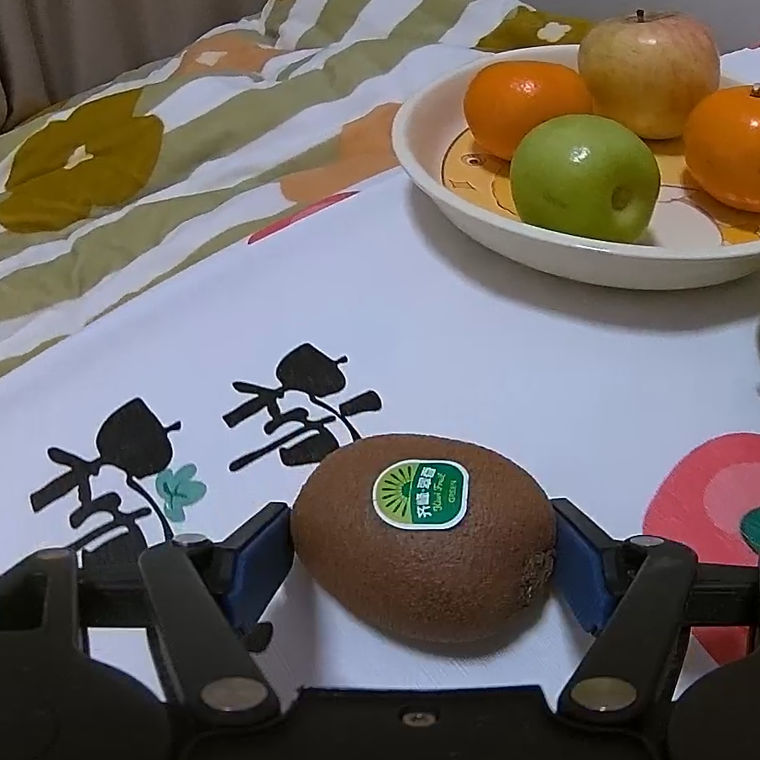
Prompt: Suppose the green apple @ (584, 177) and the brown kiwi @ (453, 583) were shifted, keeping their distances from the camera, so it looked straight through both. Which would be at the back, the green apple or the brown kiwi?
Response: The green apple

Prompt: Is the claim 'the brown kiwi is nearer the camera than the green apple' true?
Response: Yes

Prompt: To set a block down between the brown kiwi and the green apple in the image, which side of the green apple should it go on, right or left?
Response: Left

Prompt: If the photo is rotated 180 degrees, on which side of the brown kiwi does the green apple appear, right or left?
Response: Left

